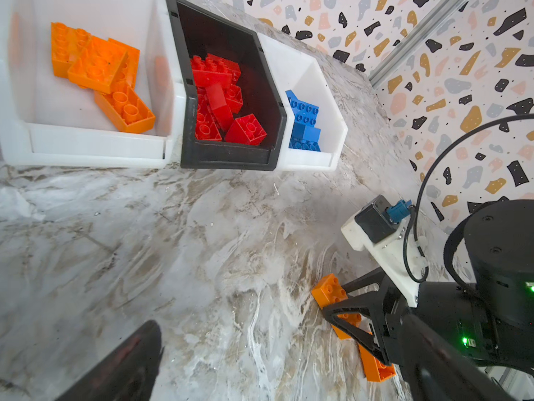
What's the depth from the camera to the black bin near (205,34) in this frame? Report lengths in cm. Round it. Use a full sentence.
The black bin near (205,34) is at a depth of 31 centimetres.

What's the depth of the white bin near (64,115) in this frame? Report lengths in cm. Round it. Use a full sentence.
The white bin near (64,115) is at a depth of 23 centimetres.

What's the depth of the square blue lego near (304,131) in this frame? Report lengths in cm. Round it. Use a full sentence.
The square blue lego near (304,131) is at a depth of 35 centimetres.

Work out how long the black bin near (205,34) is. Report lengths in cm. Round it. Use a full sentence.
The physical length of the black bin near (205,34) comes to roughly 18 centimetres.

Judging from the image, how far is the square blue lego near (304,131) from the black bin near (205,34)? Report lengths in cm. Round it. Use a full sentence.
The square blue lego near (304,131) and the black bin near (205,34) are 17 centimetres apart.

